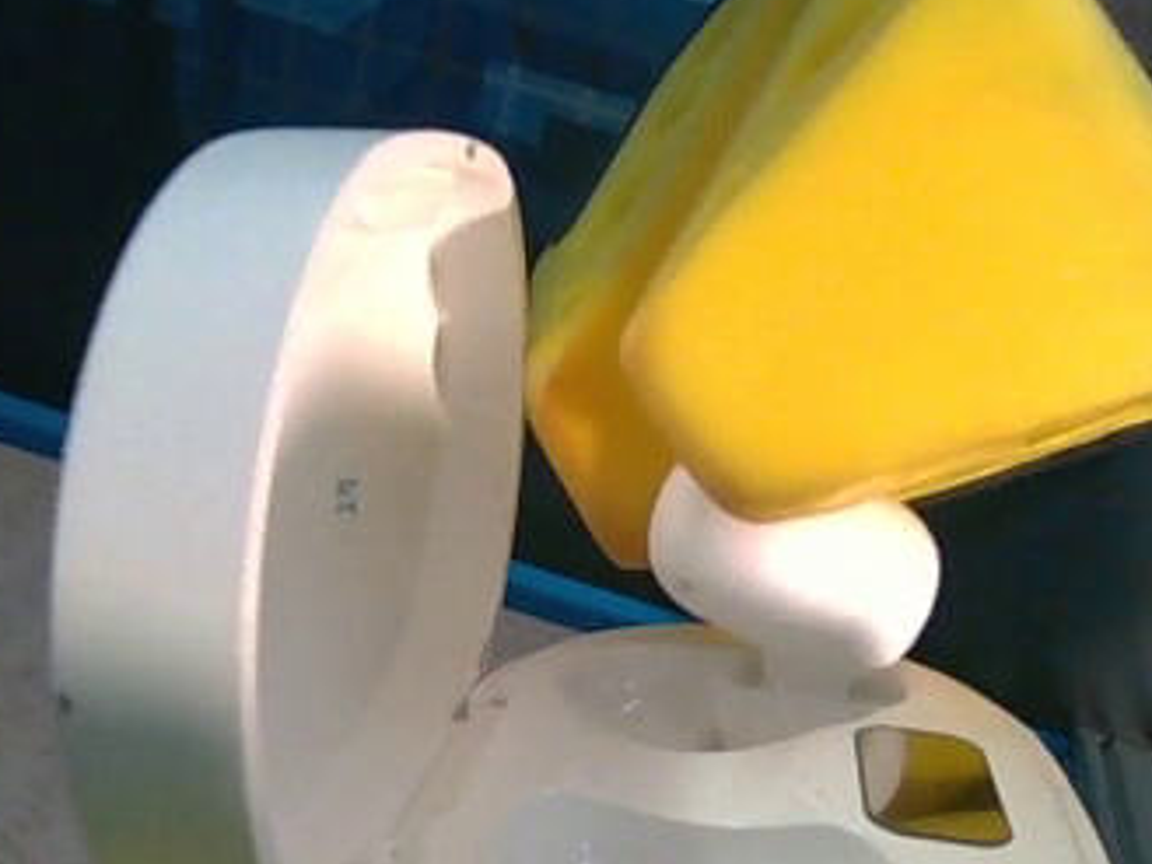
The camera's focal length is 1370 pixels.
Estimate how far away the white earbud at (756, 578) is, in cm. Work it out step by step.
Real size ≈ 1.9 cm
Opposite edges: (654, 562), (934, 607)
Size in the image = √((934 − 654)² + (607 − 562)²) = 284 px
Distance from the camera = focal length × real size ÷ size in the image = 1370 × 1.9 ÷ 284 = 9.2 cm
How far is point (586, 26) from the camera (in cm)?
64.1
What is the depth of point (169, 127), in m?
0.69
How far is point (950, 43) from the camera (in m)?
0.08
